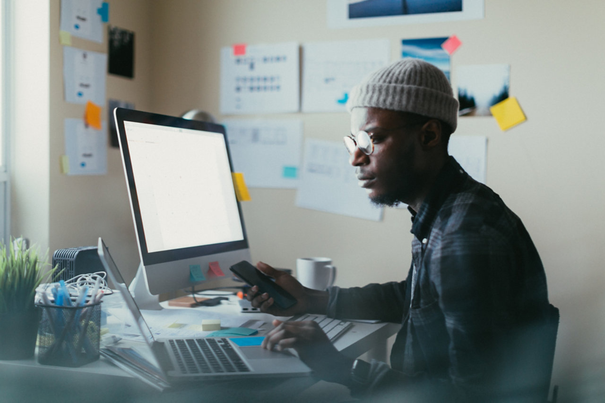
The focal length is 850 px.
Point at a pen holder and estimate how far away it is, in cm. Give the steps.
Pixel: (69, 334)
Endpoints: (38, 360), (100, 308)
Apparent span = √((100 − 38)² + (360 − 308)²) = 81 px
True span ≈ 13.3 cm
Distance = focal length × true span / apparent span = 850 × 13.3 / 81 = 139.6 cm
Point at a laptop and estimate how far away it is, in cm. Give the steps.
Pixel: (203, 348)
Endpoints: (101, 263), (310, 373)
Apparent span = √((310 − 101)² + (373 − 263)²) = 236 px
True span ≈ 39.1 cm
Distance = focal length × true span / apparent span = 850 × 39.1 / 236 = 140.8 cm
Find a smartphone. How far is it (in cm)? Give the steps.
Pixel: (263, 283)
Endpoints: (235, 264), (293, 304)
Apparent span = √((293 − 235)² + (304 − 264)²) = 70 px
True span ≈ 14.5 cm
Distance = focal length × true span / apparent span = 850 × 14.5 / 70 = 176.1 cm
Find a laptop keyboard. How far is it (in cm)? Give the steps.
Pixel: (207, 356)
Endpoints: (170, 347), (249, 367)
Apparent span = √((249 − 170)² + (367 − 347)²) = 81 px
True span ≈ 13.6 cm
Distance = focal length × true span / apparent span = 850 × 13.6 / 81 = 142.7 cm
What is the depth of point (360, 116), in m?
1.601
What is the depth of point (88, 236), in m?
2.288
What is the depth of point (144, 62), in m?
2.566
